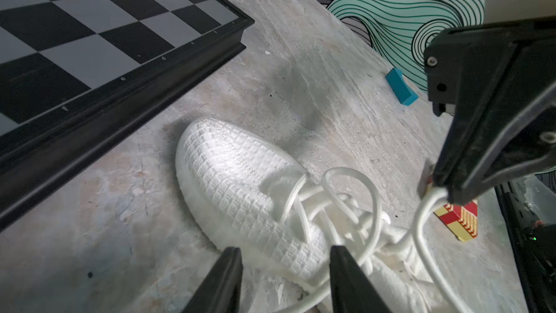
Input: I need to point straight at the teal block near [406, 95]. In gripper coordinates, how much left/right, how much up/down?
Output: right: 24 centimeters, then down: 3 centimeters
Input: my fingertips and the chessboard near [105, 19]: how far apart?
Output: 20 centimeters
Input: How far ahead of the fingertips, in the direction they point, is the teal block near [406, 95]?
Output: 34 centimeters
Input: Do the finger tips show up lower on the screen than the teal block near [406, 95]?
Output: yep
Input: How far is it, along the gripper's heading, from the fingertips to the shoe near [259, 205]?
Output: 4 centimeters
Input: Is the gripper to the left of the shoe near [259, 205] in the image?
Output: nope
